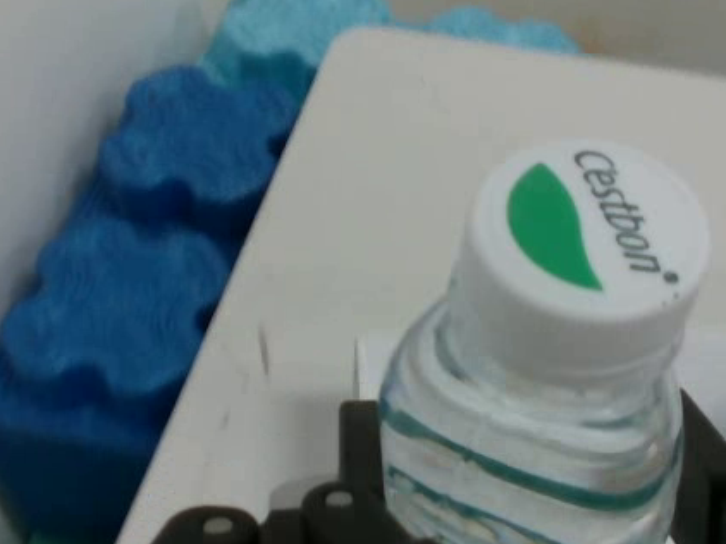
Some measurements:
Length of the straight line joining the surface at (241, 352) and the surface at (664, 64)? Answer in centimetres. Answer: 74.3cm.
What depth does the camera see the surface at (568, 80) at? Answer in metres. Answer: 0.694m.
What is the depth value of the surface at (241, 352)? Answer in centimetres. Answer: 54.0cm.
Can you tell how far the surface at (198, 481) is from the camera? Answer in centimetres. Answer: 49.0cm.
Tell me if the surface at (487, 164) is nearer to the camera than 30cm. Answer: No.
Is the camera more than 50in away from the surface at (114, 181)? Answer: No.
